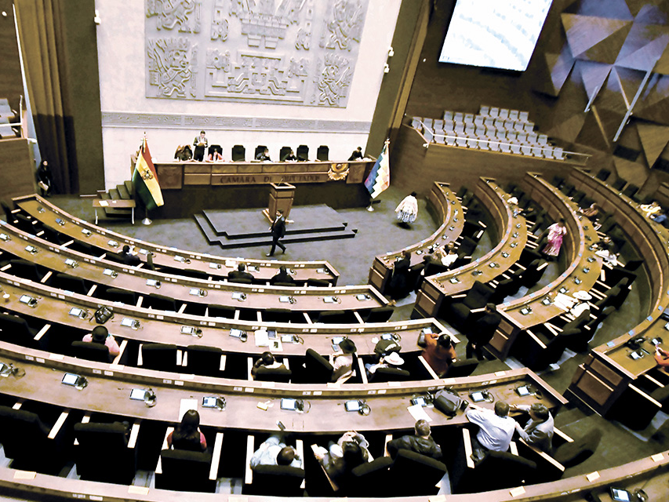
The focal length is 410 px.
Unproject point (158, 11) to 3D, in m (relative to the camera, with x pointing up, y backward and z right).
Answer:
(5.65, -9.22, -4.17)

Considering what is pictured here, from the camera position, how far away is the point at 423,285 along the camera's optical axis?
24.8ft

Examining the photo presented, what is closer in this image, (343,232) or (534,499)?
(534,499)

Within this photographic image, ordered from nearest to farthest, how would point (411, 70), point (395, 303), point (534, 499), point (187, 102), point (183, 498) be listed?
point (183, 498) → point (534, 499) → point (395, 303) → point (187, 102) → point (411, 70)

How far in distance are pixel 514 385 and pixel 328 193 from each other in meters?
7.55

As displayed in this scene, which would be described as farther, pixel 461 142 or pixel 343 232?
pixel 461 142

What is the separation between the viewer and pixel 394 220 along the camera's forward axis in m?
12.0

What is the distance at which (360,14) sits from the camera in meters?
12.0

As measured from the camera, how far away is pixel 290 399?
159 inches

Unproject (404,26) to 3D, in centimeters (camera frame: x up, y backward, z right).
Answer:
(675, -1295, 199)

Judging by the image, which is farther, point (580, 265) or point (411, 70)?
point (411, 70)

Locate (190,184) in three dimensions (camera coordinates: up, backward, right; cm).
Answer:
(158, -943, -345)

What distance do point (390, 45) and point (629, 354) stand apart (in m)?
10.5

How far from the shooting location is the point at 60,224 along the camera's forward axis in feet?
22.9

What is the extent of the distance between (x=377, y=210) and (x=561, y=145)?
26.7ft

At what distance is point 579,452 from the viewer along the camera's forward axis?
420 centimetres

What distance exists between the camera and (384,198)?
13.5 m

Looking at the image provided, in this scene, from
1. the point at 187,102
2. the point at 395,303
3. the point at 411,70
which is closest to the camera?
the point at 395,303

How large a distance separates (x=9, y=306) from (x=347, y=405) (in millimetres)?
4065

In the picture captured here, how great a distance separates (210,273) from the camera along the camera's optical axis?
21.8 feet

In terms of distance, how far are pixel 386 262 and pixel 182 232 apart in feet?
15.3

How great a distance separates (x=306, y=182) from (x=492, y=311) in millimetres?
6085

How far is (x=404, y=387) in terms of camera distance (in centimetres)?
453
